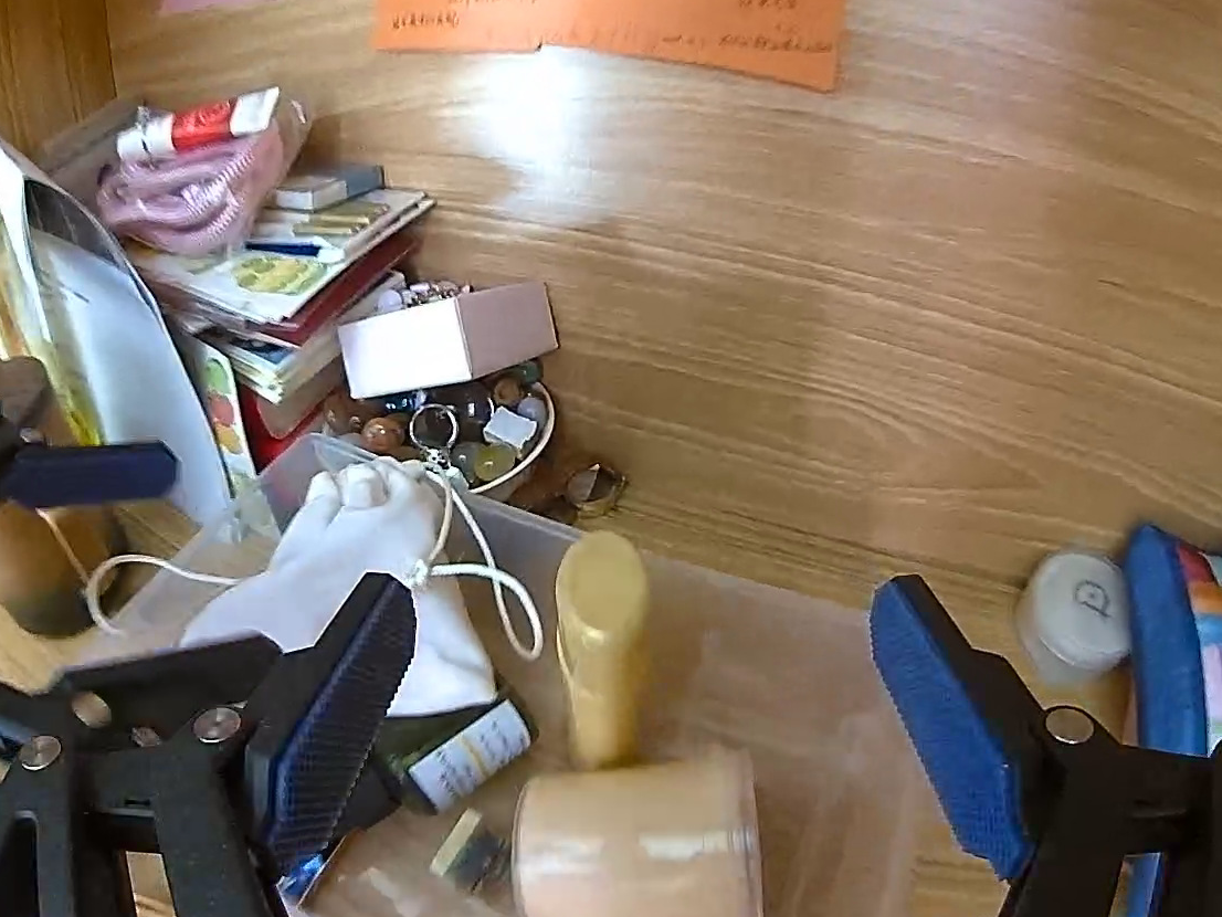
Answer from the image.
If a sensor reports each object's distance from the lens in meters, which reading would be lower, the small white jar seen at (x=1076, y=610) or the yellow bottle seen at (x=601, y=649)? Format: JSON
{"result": "the yellow bottle"}
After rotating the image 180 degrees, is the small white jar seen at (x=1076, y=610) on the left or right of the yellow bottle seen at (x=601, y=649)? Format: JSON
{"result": "left"}
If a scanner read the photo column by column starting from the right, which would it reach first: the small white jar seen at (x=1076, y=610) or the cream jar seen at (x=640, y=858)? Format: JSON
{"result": "the small white jar"}
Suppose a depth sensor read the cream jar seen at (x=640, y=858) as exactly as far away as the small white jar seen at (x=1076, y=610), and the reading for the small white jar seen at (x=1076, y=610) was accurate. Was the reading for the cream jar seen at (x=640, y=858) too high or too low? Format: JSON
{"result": "too high"}
